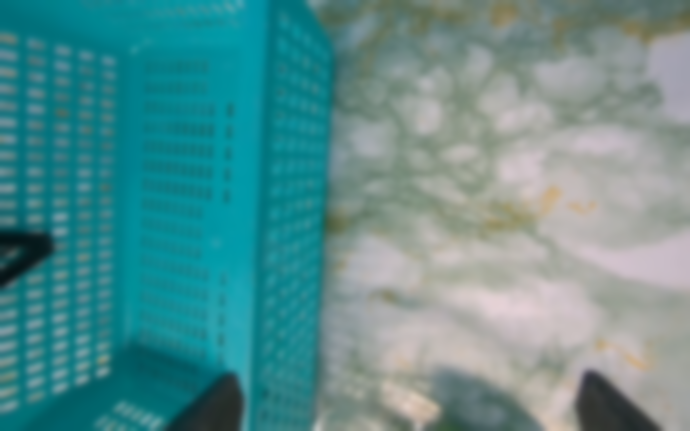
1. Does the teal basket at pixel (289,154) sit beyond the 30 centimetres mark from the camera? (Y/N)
N
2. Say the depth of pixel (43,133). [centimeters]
28.2 centimetres
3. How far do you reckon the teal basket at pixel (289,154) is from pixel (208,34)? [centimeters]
14.3 centimetres
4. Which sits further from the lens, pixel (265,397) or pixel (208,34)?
Pixel (208,34)
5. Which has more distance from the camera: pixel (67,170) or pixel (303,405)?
Pixel (67,170)
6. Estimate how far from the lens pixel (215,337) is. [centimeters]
29.7 centimetres
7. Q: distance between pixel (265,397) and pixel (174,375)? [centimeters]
17.5 centimetres
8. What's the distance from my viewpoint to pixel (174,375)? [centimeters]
32.1 centimetres
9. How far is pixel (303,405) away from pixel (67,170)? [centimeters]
23.6 centimetres
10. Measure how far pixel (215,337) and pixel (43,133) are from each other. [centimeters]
18.2 centimetres
